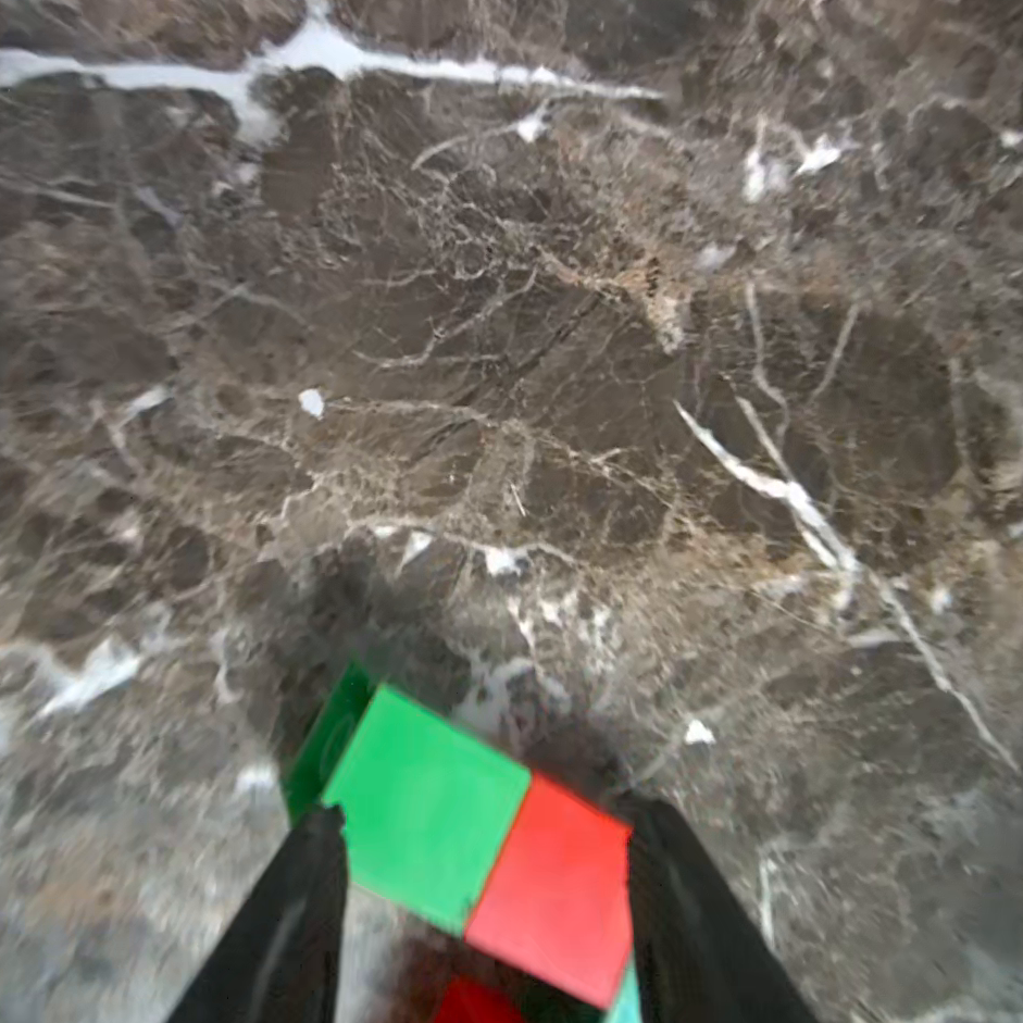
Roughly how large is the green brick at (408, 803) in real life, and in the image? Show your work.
True span ≈ 3.9 cm
Edge pixels: (335, 766), (499, 850)
Span in the image = √((499 − 335)² + (850 − 766)²) = 184 px
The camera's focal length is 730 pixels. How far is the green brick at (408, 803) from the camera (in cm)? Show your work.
Distance from the camera = focal length × true span / span in the image = 730 × 3.9 / 184 = 15.5 cm
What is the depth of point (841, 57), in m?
0.251
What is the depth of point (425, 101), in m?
0.197
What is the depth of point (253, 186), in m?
0.179
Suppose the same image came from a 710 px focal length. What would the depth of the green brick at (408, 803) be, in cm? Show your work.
Distance from the camera = focal length × true span / span in the image = 710 × 3.9 / 184 = 15.0 cm
